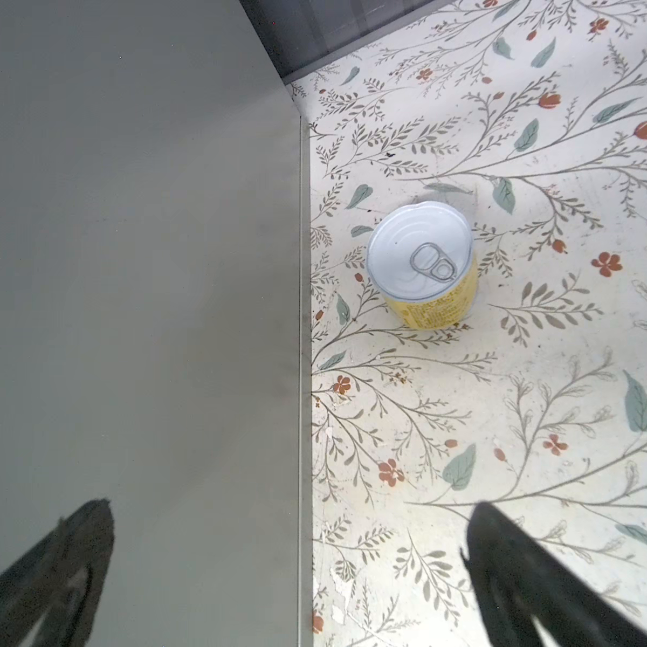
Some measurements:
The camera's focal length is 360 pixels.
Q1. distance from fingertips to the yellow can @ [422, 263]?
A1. 20.7 centimeters

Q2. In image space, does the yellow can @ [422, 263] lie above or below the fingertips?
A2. above

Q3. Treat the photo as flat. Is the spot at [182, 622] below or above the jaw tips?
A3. below

